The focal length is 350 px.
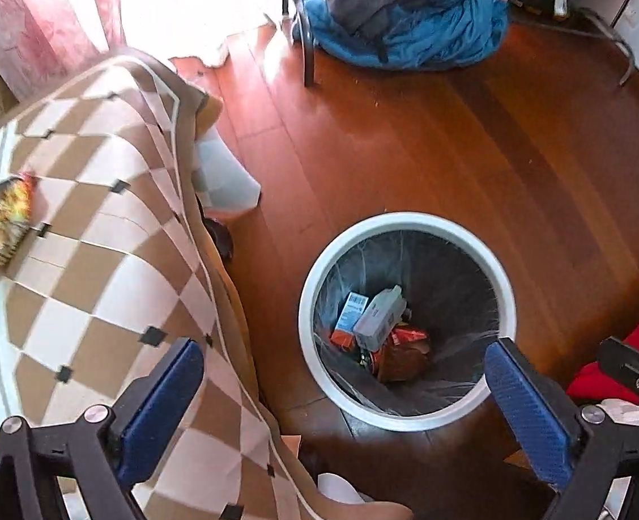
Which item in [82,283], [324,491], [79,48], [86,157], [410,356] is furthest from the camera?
[79,48]

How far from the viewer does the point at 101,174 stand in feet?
0.768

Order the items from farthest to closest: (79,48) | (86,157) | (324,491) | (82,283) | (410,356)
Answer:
(79,48) → (410,356) → (324,491) → (86,157) → (82,283)

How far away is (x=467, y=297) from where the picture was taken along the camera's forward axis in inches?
17.04

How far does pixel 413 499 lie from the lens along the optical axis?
50.9 cm

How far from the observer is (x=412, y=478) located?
52.4cm

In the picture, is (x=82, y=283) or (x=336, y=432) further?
(x=336, y=432)

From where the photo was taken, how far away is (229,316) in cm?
34.3

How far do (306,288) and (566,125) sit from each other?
959 mm

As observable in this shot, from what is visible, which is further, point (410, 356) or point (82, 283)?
point (410, 356)

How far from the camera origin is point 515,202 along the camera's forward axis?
0.704 meters

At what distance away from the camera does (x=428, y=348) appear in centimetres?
52.8

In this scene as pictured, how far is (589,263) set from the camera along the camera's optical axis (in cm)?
64.7

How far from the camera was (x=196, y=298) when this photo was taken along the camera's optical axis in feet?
0.895

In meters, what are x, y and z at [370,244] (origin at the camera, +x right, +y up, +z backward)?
(0.063, 0.019, -0.426)

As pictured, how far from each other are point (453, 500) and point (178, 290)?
614 millimetres

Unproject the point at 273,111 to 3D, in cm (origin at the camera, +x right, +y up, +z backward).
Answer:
(-11.8, 36.3, -79.8)

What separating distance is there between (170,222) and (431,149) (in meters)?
0.655

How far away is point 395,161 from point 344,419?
54.6 centimetres

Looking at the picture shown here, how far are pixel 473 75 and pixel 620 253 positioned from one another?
2.167 feet

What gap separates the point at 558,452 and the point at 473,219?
70.5cm

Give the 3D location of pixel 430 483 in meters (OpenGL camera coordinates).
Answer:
(0.196, -0.416, -0.519)

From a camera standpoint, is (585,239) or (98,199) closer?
(98,199)
